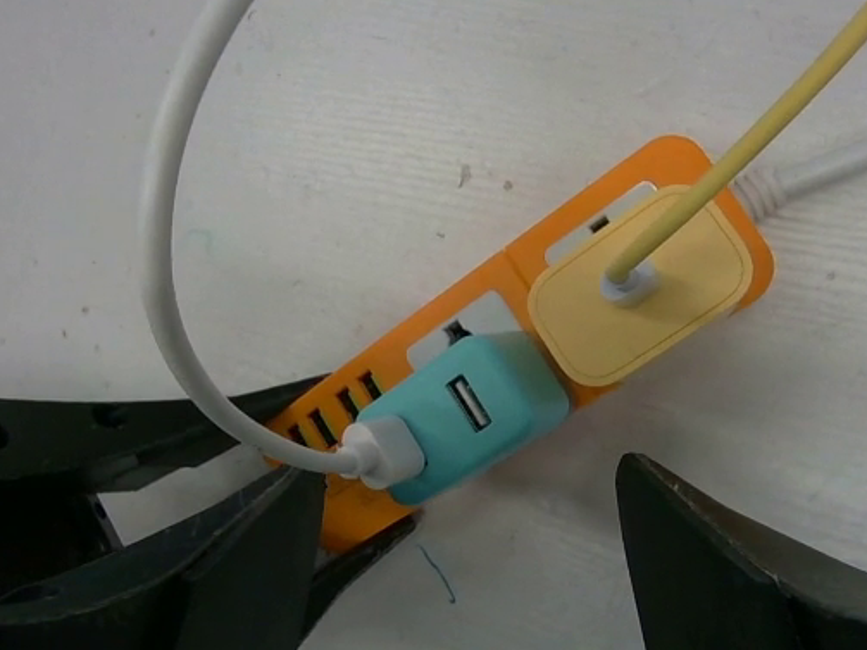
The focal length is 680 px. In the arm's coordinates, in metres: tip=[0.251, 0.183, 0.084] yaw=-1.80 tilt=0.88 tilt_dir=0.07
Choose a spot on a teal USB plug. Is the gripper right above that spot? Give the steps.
Teal USB plug: pixel (466, 416)
Where the gripper would land: (469, 469)
Gap right in the picture: about 0.000 m
Gap up in the picture: about 0.012 m
Picture right, in the arm's axes = (cos(yaw), sin(yaw)) = (cos(-1.80), sin(-1.80)) = (-0.227, -0.974)
Picture up, in the arm's axes = (-sin(yaw), cos(yaw)) = (0.974, -0.227)
Move = gap right * picture right + gap up * picture up = 0.000 * (-0.227, -0.974) + 0.012 * (0.974, -0.227) = (0.012, -0.003) m
Goal = tip + move = (0.251, 0.183) + (0.012, -0.003) = (0.263, 0.180) m
Distance to move = sqrt(0.012^2 + (-0.003)^2) = 0.012 m
Lined up (within 0.02 m)? 0.012 < 0.02, so yes
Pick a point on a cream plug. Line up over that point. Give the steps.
Cream plug: pixel (645, 288)
Where the gripper would land: (469, 469)
Gap right in the picture: about 0.037 m
Gap up in the picture: about 0.038 m
Picture right, in the arm's axes = (cos(yaw), sin(yaw)) = (cos(-1.80), sin(-1.80)) = (-0.227, -0.974)
Picture up, in the arm's axes = (-sin(yaw), cos(yaw)) = (0.974, -0.227)
Move = gap right * picture right + gap up * picture up = 0.037 * (-0.227, -0.974) + 0.038 * (0.974, -0.227) = (0.029, -0.045) m
Goal = tip + move = (0.251, 0.183) + (0.029, -0.045) = (0.280, 0.138) m
Distance to move = sqrt(0.029^2 + (-0.045)^2) = 0.054 m
Lined up to begin with (within 0.02 m)? 0.054 >= 0.02, so no
